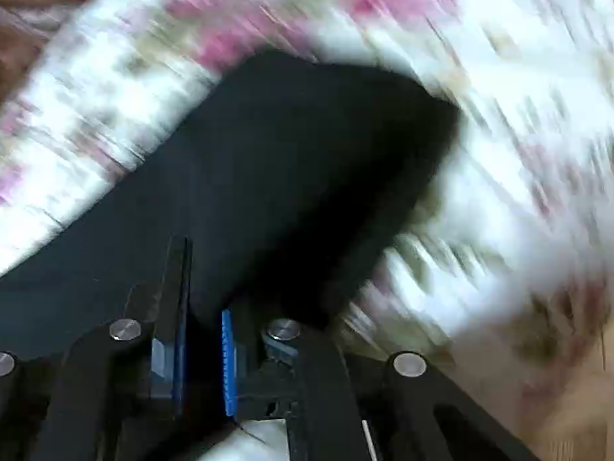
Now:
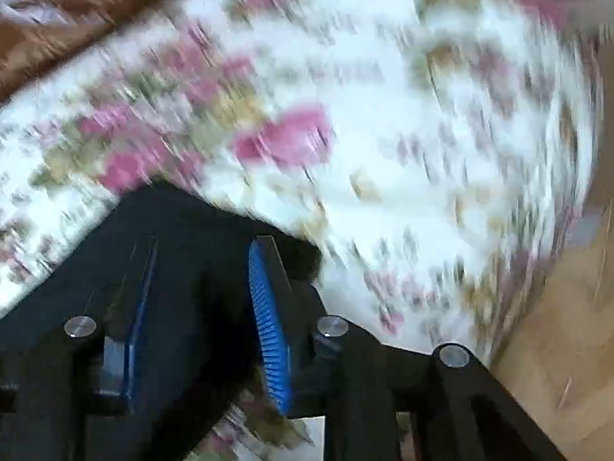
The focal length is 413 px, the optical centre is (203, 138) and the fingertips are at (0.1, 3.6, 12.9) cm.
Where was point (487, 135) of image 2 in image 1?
out of view
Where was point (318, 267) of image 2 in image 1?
[457, 133]
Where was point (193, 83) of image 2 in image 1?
out of view
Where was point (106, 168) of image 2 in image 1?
[203, 47]
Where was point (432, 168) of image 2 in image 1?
[572, 24]
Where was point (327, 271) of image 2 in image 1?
[471, 136]
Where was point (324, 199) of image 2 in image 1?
[459, 52]
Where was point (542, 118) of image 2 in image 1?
out of view
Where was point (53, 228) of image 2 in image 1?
[145, 115]
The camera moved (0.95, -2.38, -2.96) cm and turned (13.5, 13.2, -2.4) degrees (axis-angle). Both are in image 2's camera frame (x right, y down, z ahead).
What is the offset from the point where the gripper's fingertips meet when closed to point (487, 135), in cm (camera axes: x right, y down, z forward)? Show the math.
Match in image 1: out of view, so can't triangulate
Depth by eye ≈ 17.7 cm
Right of the camera ≈ 14.8 cm
Down from the camera ≈ -0.2 cm
Offset = (right, down, depth) − fingertips = (14.8, -0.2, 17.7) − (0.1, 3.6, 12.9) = (14.7, -3.8, 4.8) cm
Would closing now pinch that exact spot? no
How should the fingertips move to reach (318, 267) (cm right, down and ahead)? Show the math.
Match in image 1: (457, 133)
Lens distortion: too large to triangulate
Depth by eye ≈ 17.3 cm
Right of the camera ≈ 5.2 cm
Down from the camera ≈ 5.8 cm
Offset = (right, down, depth) − fingertips = (5.2, 5.8, 17.3) − (0.1, 3.6, 12.9) = (5.1, 2.2, 4.4) cm
Would closing now pinch that exact spot? no
